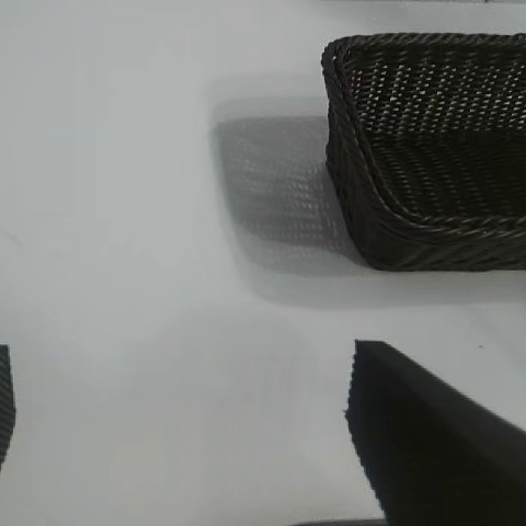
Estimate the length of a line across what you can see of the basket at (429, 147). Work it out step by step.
Actual span ≈ 19.2 cm
Edge pixels: (426, 34), (426, 270)
Span in pixels = 270 − 34 = 236 px
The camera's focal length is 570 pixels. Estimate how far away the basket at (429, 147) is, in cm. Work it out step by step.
Distance from the camera = focal length × actual span / span in pixels = 570 × 19.2 / 236 = 46.4 cm
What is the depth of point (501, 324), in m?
0.410
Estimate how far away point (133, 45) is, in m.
0.595
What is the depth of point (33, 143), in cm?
49.8
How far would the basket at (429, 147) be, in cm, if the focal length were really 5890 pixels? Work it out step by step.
Distance from the camera = focal length × actual span / span in pixels = 5890 × 19.2 / 236 = 479.2 cm
